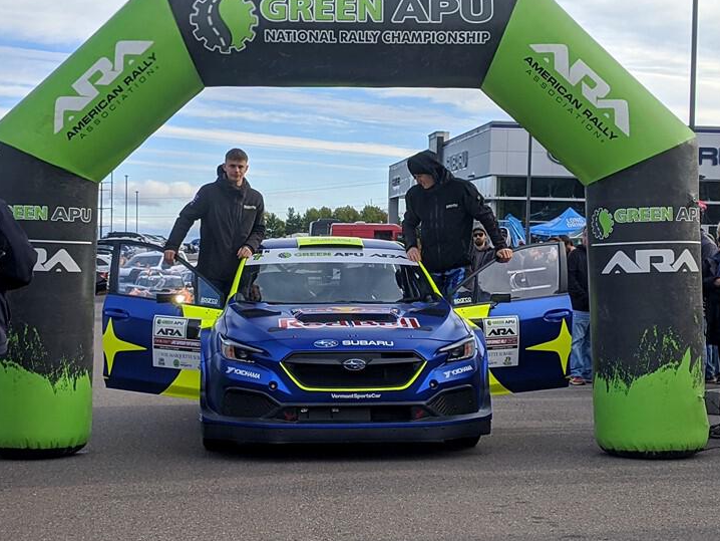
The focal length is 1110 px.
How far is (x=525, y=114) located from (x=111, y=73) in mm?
2931

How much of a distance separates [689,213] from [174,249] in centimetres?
412

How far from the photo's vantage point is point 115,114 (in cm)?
773

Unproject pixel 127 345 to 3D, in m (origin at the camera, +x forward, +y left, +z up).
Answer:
(8.54, 1.79, -0.58)

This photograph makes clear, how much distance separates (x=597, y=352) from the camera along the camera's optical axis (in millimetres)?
8063

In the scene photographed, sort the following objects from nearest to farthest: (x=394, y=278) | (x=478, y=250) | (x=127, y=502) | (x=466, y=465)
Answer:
(x=127, y=502), (x=466, y=465), (x=394, y=278), (x=478, y=250)

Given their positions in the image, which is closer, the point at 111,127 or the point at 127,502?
the point at 127,502

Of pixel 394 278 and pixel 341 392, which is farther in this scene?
pixel 394 278

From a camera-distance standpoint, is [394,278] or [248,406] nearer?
[248,406]

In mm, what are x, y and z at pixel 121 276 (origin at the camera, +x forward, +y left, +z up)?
(8832, 1903, -48)

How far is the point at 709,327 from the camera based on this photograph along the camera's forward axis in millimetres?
9026

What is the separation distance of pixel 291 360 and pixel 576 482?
6.63 feet

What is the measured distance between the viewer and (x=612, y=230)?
788cm

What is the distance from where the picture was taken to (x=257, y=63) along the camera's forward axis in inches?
307

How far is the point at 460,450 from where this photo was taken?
8.12 m

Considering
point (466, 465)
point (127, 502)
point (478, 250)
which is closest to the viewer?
point (127, 502)

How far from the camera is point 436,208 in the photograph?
965 centimetres

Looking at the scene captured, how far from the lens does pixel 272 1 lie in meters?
7.65

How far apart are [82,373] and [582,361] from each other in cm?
695

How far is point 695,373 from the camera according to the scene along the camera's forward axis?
7794mm

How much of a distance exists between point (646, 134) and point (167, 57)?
11.0 feet

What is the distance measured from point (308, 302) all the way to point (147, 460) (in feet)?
5.70

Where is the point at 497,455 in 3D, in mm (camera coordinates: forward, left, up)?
(7964, -994, -1330)
